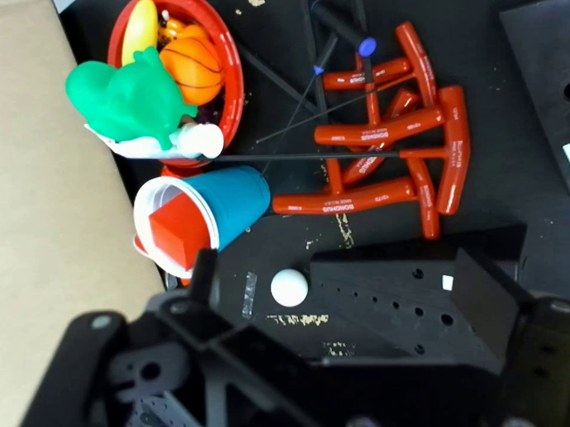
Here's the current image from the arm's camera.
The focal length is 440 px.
- Point (x=484, y=206) — depth?
- Depth: 369 millimetres.
- How much further from the camera does point (x=158, y=268) appear to be than point (x=358, y=112)?
- Something like 183 millimetres.
- What distance separates point (x=233, y=126) from the camera?
- Around 406 millimetres.
- Let me know the depth of point (x=422, y=369).
- I'd estimate 97 millimetres.
- nearer the camera? point (x=356, y=163) or point (x=247, y=321)
- point (x=356, y=163)
- Compute the norm of the vector from point (x=422, y=369) to point (x=356, y=163).
- About 302 millimetres apart.
- In three-dimensional space, how far apart are point (x=158, y=268) and point (x=358, y=112)?
- That's roughly 337 millimetres.
- Estimate the distance that separates point (x=247, y=321) and point (x=484, y=206).
- 313 millimetres
